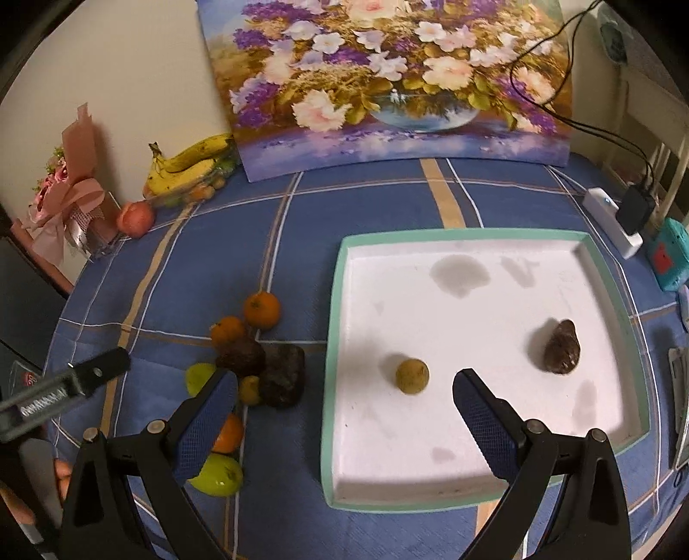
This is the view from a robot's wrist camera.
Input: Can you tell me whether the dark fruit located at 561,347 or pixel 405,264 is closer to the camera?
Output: The dark fruit located at 561,347 is closer.
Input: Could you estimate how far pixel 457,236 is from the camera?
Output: The camera is 9.3 inches from pixel 457,236.
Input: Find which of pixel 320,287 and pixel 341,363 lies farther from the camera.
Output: Pixel 320,287 is more distant.
